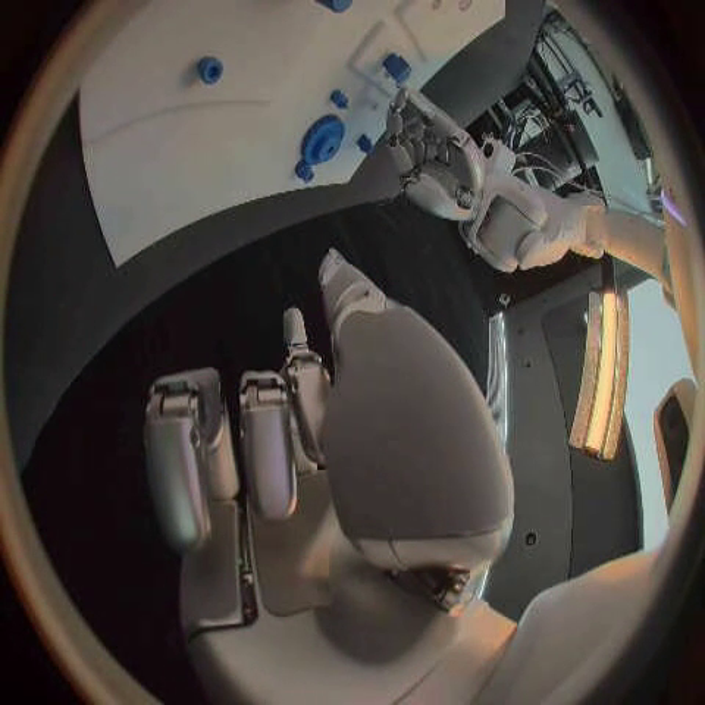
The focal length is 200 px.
(1) Give the pixel coordinates of a gear.
Solution: (320,143)
(2) Is the spot at (181,241) in front of the spot at (504,291), as seen from the camera? Yes or no?
Solution: yes
(3) What's the camera's distance to the spot at (250,231)?
Solution: approx. 268 mm
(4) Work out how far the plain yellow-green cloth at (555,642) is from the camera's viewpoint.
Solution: no plain yellow-green cloth visible
